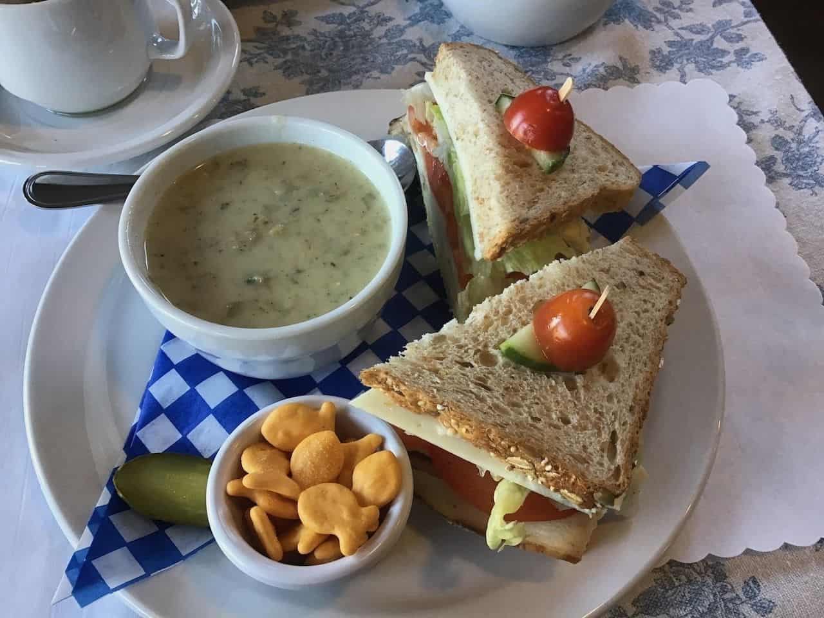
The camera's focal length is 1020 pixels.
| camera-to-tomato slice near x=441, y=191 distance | 0.414 m |
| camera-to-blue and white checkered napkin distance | 0.349 m |
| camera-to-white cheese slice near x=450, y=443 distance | 0.318 m |
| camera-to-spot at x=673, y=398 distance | 0.346 m |
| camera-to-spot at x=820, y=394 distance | 0.380 m |
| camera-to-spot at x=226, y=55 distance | 0.458 m |
